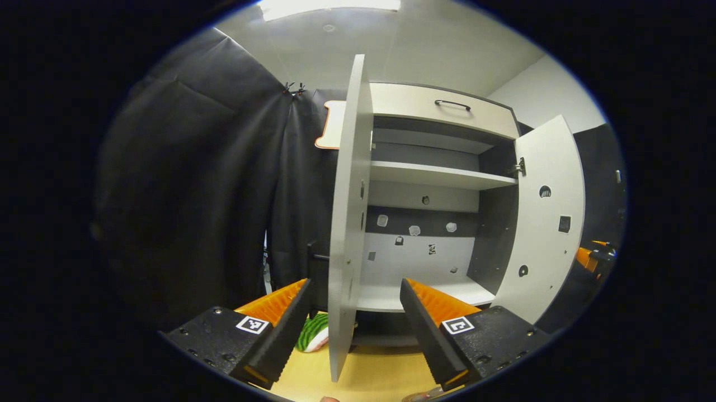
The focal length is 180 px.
The camera is separated from the spot at pixel (x=389, y=287) by 55 centimeters.
In this image, the depth of the spot at pixel (x=408, y=259) is roughly 67 centimeters.
Along the camera's viewing axis, the grey cabinet @ (x=442, y=106) is 40 centimeters out.
In this image, the depth of the spot at pixel (x=376, y=92) is roughly 42 centimeters.
In this image, the depth of the spot at pixel (x=277, y=253) is roughly 65 centimeters.
The straight-line distance between the spot at pixel (x=277, y=253) and the grey cabinet @ (x=442, y=106) is 83 centimeters.
